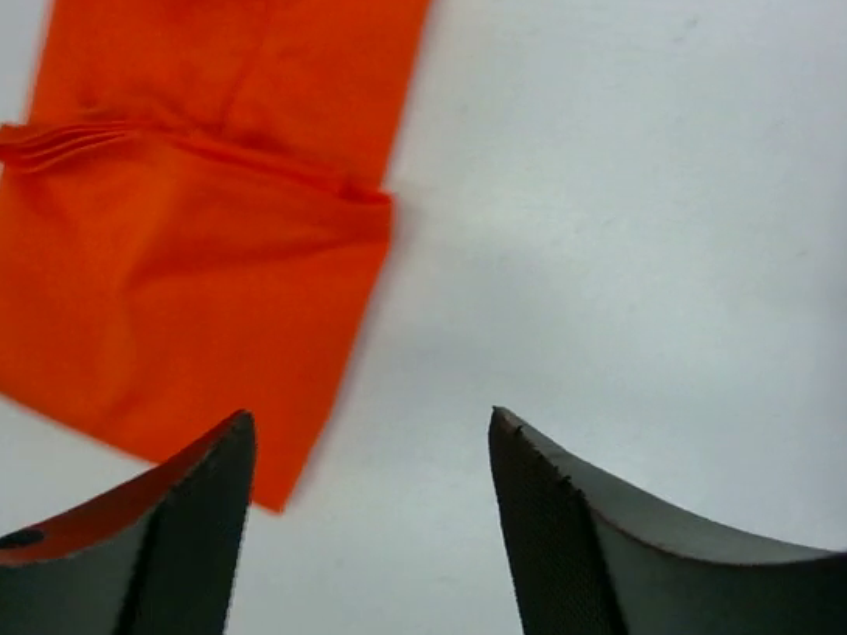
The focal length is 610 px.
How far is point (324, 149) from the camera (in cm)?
31.4
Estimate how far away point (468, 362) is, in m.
0.324
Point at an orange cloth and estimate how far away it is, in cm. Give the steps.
Pixel: (185, 238)
Edges: (29, 114), (388, 241)
Apparent size = √((388 − 29)² + (241 − 114)²) = 381 px
Physical size ≈ 21.6 cm
Distance = focal length × physical size / apparent size = 610 × 21.6 / 381 = 34.6 cm
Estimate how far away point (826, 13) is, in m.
0.279
